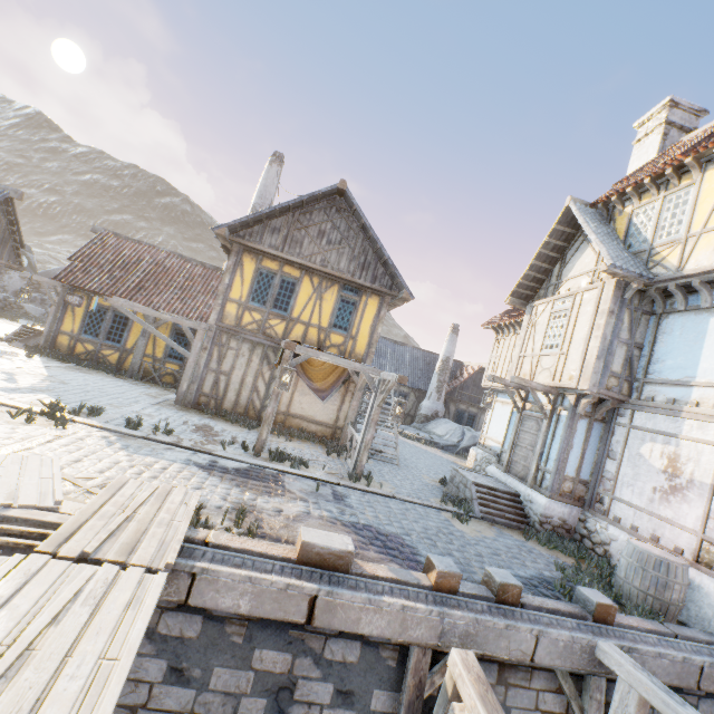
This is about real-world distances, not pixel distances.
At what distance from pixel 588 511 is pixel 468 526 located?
3.47m

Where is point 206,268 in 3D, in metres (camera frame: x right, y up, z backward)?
(-7.18, 4.24, -17.08)

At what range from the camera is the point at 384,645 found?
4645 mm

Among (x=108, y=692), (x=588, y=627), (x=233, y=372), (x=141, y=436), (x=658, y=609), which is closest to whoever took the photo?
(x=108, y=692)

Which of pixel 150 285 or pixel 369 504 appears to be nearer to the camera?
pixel 369 504

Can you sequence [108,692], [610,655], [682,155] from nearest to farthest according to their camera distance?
1. [108,692]
2. [610,655]
3. [682,155]

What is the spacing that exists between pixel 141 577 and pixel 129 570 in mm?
145

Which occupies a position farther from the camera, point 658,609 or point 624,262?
point 624,262

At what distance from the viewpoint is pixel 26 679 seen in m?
2.22

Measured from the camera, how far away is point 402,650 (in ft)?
15.4

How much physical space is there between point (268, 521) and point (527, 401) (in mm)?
9340

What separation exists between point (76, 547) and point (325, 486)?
5287 millimetres

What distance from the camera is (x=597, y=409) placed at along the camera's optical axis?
9.61 m

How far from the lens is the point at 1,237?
1575 cm

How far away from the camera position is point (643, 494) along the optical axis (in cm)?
818

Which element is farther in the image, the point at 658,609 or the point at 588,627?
the point at 658,609

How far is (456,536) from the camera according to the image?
7656mm

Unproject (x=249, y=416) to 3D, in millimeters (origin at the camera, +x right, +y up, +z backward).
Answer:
(-3795, -2104, -12586)

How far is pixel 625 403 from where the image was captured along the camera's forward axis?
9.20 metres

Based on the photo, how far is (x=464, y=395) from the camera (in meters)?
25.2

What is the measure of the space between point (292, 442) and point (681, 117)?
17.1m

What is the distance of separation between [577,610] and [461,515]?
138 inches

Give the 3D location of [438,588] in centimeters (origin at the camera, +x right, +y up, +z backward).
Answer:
(116, -326, -504)
